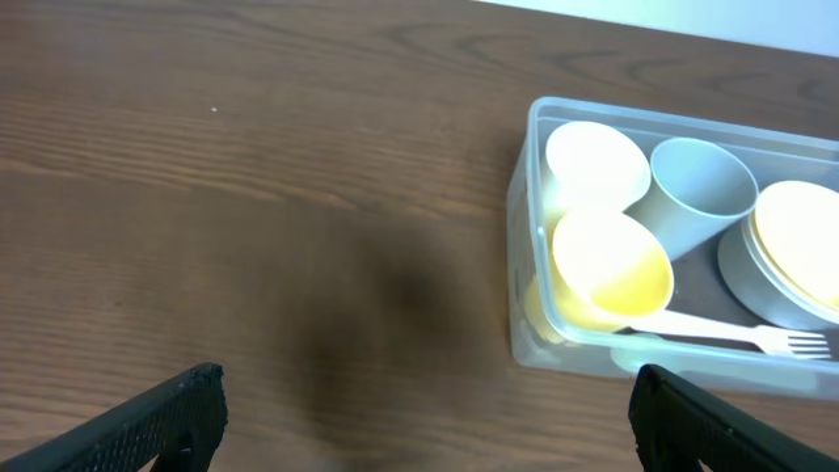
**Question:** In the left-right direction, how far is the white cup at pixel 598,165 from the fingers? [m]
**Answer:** 0.125 to the right

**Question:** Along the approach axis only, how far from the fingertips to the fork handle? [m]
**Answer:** 0.201

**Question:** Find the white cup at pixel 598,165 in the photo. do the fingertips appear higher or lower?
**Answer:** lower

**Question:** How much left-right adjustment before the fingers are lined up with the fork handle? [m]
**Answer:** 0.200 to the right

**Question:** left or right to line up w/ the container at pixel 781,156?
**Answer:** right

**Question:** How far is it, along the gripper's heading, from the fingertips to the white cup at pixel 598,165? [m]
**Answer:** 0.222

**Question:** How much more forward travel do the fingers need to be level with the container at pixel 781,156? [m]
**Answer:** 0.265

